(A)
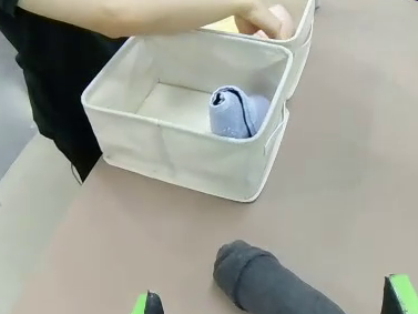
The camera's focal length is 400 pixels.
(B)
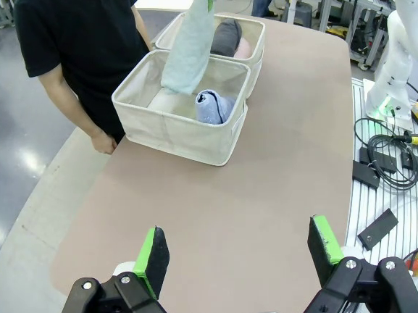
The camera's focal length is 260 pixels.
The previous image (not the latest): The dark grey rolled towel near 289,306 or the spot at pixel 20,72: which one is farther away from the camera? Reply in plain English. That would be the spot at pixel 20,72.
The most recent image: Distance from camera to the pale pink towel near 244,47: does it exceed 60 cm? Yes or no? yes
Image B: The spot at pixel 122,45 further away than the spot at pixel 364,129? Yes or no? no
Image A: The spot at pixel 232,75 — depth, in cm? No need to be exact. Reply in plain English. It's about 71 cm away.
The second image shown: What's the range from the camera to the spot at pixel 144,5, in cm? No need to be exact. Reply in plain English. Estimated at 117 cm.
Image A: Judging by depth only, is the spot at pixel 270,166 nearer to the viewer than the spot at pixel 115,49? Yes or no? yes
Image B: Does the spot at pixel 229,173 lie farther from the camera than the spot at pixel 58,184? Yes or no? no
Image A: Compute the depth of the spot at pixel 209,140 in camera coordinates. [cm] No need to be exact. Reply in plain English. Its depth is about 52 cm.
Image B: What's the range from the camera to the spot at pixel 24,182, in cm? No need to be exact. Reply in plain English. About 160 cm.
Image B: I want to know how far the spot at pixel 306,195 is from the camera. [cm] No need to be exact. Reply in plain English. Estimated at 57 cm.
